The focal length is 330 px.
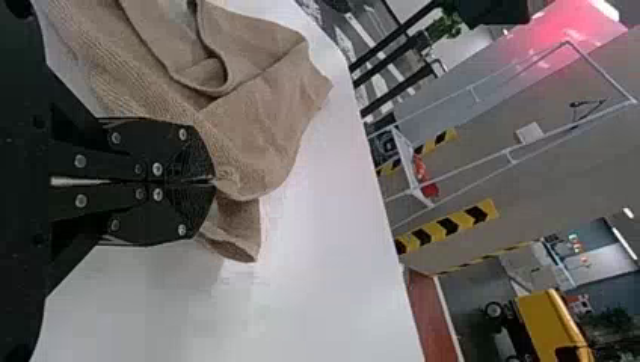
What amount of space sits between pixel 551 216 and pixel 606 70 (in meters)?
0.91

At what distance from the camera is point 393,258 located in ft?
1.74

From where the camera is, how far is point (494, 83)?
2.34m

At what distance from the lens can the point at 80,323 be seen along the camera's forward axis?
191 mm

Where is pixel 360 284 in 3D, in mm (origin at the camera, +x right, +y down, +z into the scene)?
(46, 138, 431)

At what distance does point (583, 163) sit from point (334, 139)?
1.77 m

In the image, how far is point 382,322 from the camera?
42.7 cm

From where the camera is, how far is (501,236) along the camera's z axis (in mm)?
2272

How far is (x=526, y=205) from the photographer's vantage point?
1.96 m

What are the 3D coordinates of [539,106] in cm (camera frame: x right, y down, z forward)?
(133.3, -45.6, 201.8)

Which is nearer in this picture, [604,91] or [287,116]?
[287,116]

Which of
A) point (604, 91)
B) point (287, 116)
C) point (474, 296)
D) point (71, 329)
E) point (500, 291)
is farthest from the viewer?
point (500, 291)

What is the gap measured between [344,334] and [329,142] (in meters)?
0.32

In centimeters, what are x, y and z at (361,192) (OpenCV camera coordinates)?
(6.3, 2.2, 56.9)

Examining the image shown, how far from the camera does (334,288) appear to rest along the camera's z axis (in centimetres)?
39.0

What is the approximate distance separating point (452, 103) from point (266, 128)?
96.55 inches

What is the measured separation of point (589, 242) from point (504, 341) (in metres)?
10.82

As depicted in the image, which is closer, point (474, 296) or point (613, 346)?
point (474, 296)

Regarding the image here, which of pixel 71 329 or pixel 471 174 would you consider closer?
pixel 71 329

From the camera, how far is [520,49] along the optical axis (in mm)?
2320

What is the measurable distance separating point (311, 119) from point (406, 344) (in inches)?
14.52

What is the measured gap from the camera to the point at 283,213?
38.8cm

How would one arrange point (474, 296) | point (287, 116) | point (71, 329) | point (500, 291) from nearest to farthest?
point (71, 329), point (287, 116), point (474, 296), point (500, 291)
